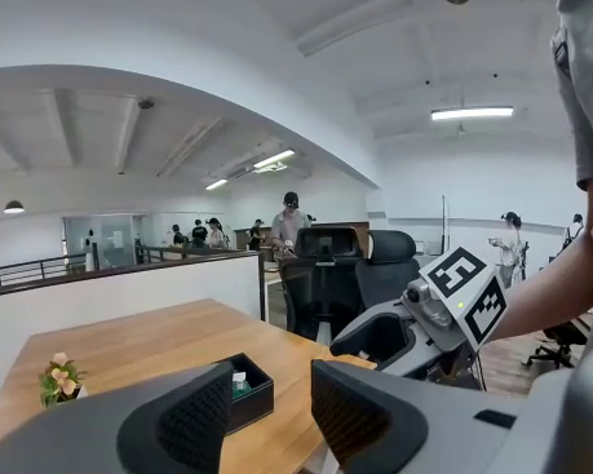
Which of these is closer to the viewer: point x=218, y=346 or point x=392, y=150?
point x=218, y=346
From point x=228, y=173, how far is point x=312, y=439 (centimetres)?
586 cm
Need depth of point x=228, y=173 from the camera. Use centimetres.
531 cm
